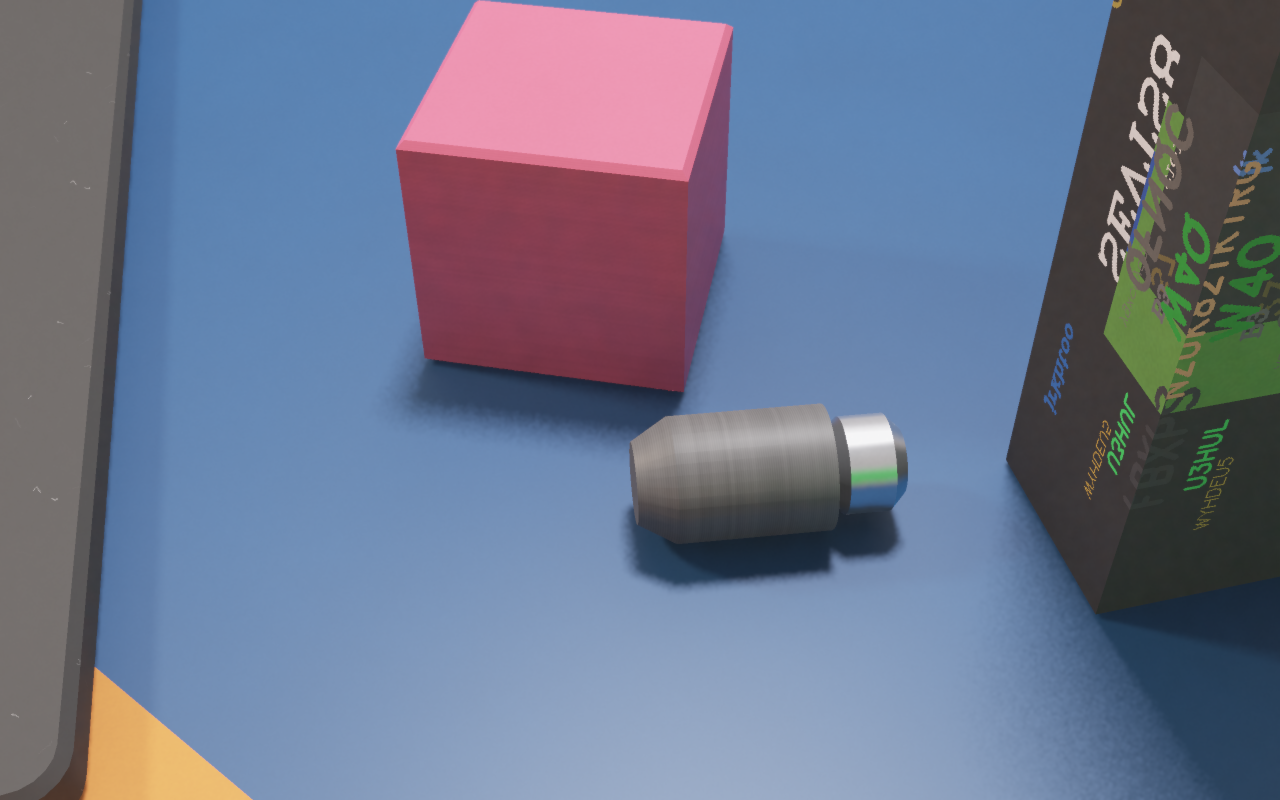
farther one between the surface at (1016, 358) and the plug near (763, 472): the surface at (1016, 358)
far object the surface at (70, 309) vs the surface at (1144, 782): the surface at (70, 309)
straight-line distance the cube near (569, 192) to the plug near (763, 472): 2.5 in
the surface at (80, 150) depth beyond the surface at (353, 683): 3.8 in
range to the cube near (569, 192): 11.1 in
